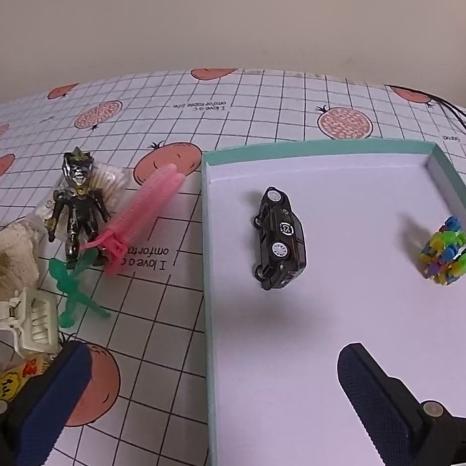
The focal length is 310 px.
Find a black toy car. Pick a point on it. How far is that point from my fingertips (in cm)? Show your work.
Where the fingertips would meet: at (214, 339), depth ≈ 12.9 cm
Black toy car: at (279, 237), depth ≈ 18.7 cm
Forward = object depth - fingertip depth = 18.7 - 12.9 = 5.8 cm
Right of the fingertips ≈ 4.1 cm
Down from the fingertips ≈ -4.8 cm
Straight-line distance = sqrt(forward^2 + right^2 + down^2) = sqrt(5.8^2 + 4.1^2 + (-4.8)^2) = 8.6 cm
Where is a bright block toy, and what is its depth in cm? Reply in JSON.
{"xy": [448, 250], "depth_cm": 15.5}
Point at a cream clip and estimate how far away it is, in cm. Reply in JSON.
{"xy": [29, 322], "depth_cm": 18.6}
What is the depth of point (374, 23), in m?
0.295
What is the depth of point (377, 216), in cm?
22.2
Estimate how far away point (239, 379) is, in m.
0.178
